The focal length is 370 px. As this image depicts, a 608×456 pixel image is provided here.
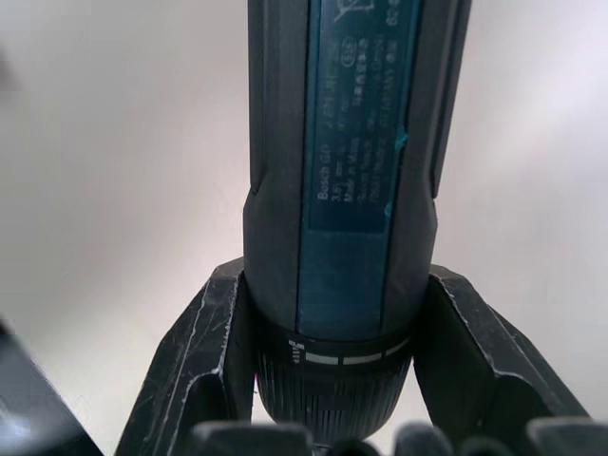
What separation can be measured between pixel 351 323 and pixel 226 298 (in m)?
0.023

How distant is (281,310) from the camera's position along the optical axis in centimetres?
6.8

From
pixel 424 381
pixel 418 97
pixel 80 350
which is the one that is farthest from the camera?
pixel 80 350

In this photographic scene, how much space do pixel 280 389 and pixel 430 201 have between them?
4.8cm

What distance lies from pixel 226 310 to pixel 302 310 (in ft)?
0.044

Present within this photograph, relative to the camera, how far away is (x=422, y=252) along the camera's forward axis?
0.065 metres

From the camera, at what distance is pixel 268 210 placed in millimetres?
63

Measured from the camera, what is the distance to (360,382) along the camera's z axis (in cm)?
7.2

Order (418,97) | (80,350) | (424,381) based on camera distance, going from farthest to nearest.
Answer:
(80,350) → (424,381) → (418,97)

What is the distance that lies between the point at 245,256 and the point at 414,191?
0.110 feet

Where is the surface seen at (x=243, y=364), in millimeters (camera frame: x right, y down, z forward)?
(-11, 25, 67)

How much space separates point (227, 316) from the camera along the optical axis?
0.208ft

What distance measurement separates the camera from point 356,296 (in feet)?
0.210

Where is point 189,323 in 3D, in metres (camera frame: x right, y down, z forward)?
(-0.020, 0.017, 0.064)

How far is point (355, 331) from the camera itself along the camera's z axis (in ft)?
0.218

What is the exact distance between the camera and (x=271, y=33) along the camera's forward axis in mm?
57

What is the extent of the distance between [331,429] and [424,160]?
5.8 centimetres

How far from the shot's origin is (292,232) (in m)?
0.062

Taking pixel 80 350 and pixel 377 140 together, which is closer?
pixel 377 140

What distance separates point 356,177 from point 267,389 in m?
0.051

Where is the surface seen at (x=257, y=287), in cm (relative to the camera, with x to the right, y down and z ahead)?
(-0.9, 1.2, 7.0)

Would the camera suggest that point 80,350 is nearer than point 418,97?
No

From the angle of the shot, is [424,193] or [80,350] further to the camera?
[80,350]
